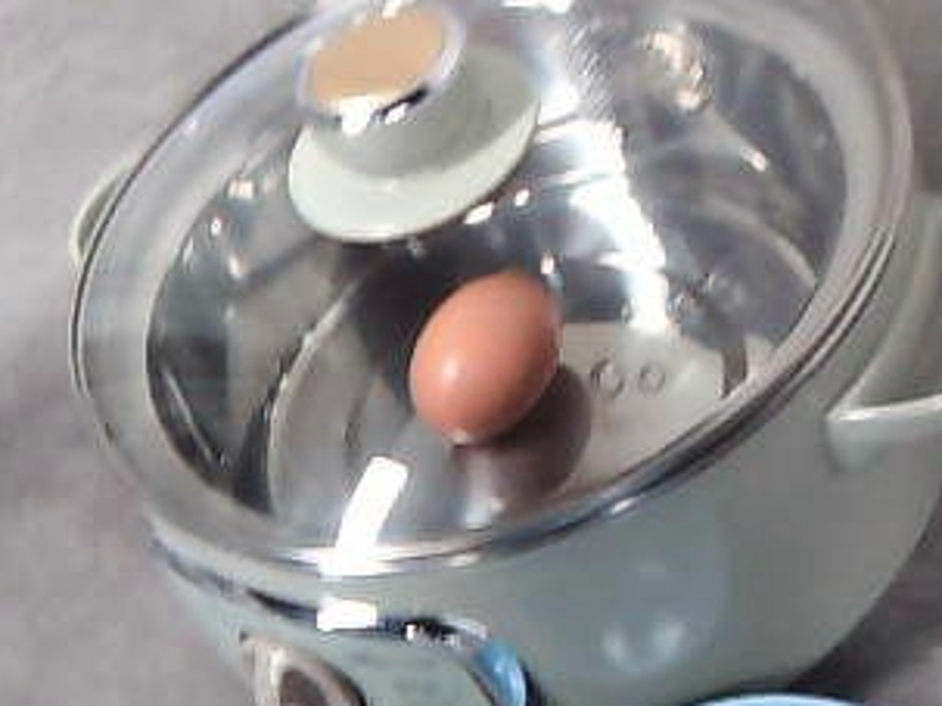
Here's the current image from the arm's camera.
Operator: Which way, left or right in the camera view, would the brown egg seen at <486, 359> need to slide to close the horizontal gap with the lid seen at <629, 116>?
Robot: right
Operator: If the lid seen at <629, 116> were in the middle of the frame, which direction, left or right, would the camera turn to put the brown egg seen at <486, 359> there instead?
Robot: left
Operator: If your backpack had only a little room left, which would be harder to squeeze in: the brown egg seen at <486, 359> or the lid seen at <629, 116>?
Robot: the lid
Operator: Compared with the lid seen at <629, 116>, is the brown egg seen at <486, 359> the object that calls for a narrower grip from the robot hand?
Robot: yes
